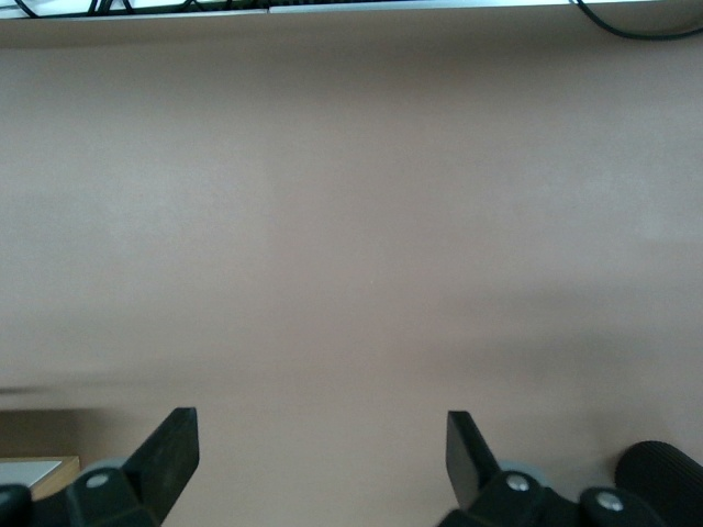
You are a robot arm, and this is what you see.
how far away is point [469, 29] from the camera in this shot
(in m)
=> 0.503 metres
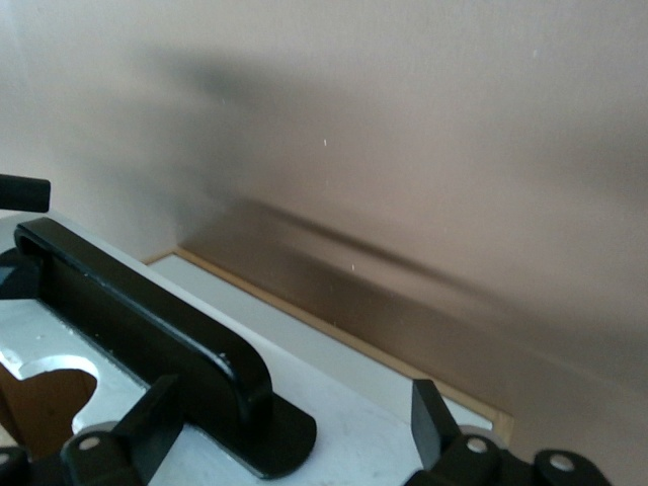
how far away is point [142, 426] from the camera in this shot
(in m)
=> 0.117 metres
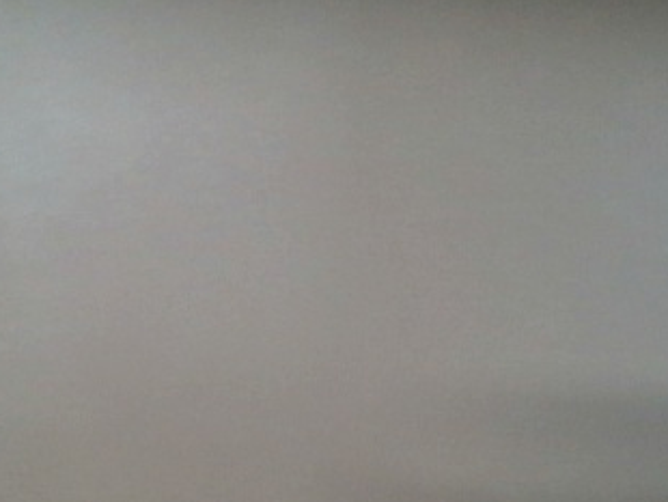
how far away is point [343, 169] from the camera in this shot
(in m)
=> 0.499 metres
